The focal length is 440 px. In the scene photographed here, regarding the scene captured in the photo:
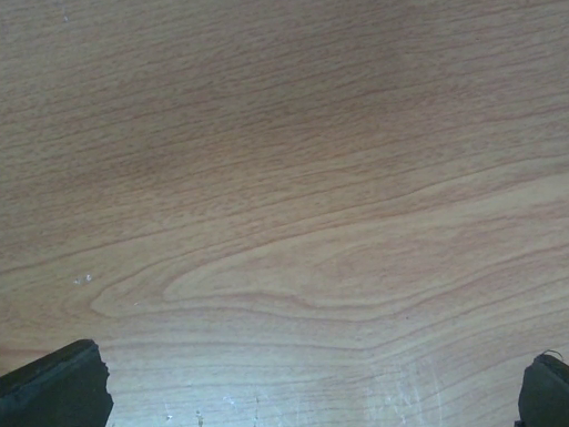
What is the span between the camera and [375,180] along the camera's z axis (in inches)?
5.74

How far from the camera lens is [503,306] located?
14.9cm

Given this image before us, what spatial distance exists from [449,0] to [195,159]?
9.8 cm

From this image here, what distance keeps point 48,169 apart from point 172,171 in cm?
4.2

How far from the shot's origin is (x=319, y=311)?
152 mm

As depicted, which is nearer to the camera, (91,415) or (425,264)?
(91,415)

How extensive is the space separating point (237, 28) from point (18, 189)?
0.300 ft

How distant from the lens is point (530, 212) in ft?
0.475

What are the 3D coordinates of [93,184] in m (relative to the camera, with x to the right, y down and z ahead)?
(-0.064, -0.010, 0.150)

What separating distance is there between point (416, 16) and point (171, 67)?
8.1 cm

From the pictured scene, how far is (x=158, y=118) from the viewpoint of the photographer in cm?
14.7

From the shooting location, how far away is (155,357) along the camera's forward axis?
15.7cm

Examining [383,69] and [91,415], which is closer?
[91,415]

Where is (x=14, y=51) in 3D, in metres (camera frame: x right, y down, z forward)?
(-0.087, -0.052, 0.146)

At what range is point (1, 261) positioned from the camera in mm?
155

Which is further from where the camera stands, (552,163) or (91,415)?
(552,163)

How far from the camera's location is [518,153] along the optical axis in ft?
0.467

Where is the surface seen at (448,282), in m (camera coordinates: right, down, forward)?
(0.058, 0.024, 0.149)

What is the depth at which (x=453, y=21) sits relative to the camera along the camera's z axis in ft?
0.453

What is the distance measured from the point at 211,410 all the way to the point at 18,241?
0.090 m

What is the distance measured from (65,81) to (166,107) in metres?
0.034
